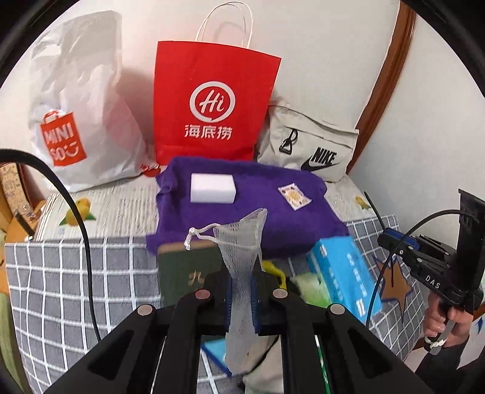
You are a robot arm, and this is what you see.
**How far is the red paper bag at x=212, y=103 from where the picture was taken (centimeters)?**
30.5 cm

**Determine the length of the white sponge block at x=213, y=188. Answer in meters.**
0.081 m

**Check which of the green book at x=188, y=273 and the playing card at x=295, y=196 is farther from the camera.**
the playing card

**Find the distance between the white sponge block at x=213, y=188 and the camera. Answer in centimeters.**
32.5 cm

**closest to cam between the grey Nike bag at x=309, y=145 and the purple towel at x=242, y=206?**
the purple towel

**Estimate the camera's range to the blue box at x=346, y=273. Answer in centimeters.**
24.3 cm

